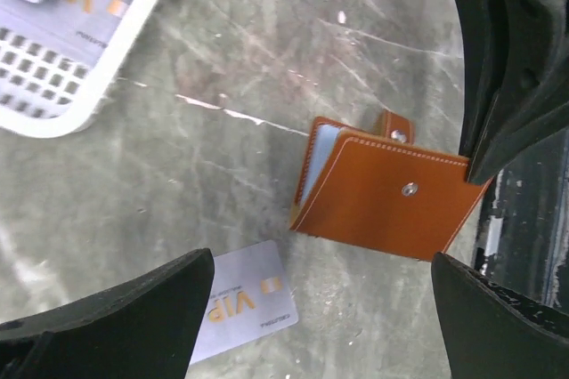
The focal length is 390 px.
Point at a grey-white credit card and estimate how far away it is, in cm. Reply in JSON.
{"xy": [252, 304], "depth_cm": 22.9}
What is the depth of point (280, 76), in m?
0.240
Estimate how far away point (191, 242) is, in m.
0.220
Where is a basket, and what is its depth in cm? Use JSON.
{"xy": [31, 93], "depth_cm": 19.6}
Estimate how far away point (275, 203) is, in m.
0.236
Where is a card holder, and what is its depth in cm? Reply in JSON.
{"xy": [386, 199], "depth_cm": 20.9}
